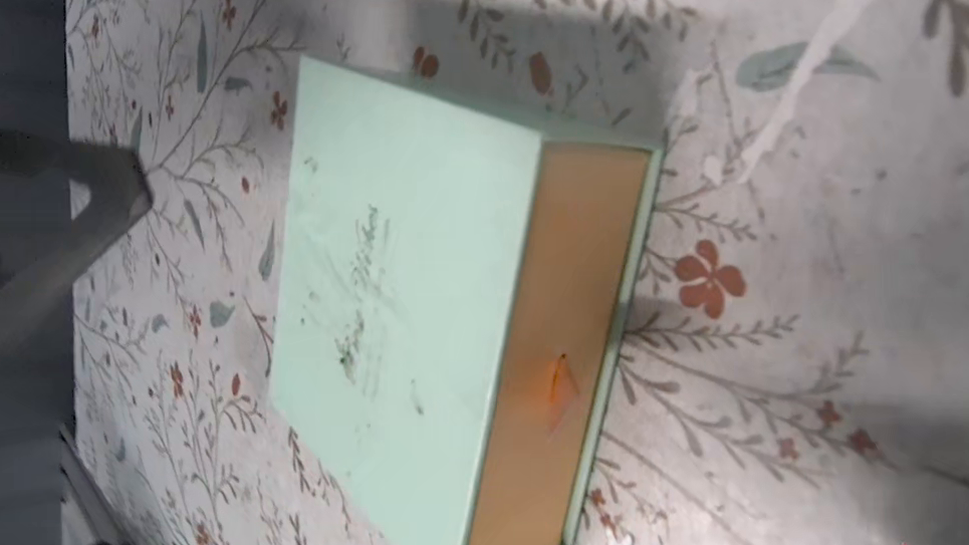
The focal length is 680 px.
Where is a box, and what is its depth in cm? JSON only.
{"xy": [467, 216], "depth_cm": 12.4}
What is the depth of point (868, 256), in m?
0.11
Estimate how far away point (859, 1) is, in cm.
10.8
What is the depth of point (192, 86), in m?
0.32
